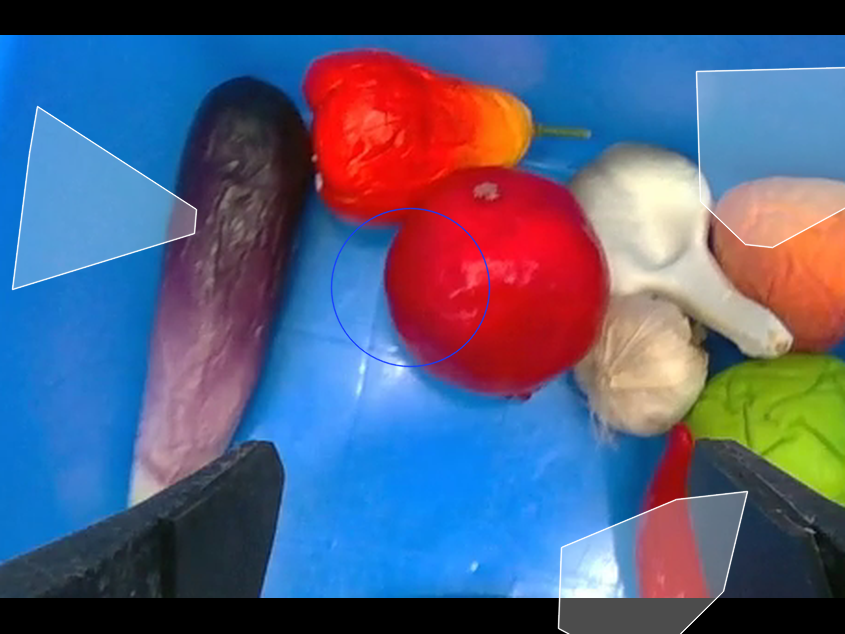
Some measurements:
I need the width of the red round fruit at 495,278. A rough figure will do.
7 cm
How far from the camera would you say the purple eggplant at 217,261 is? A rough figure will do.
25 cm
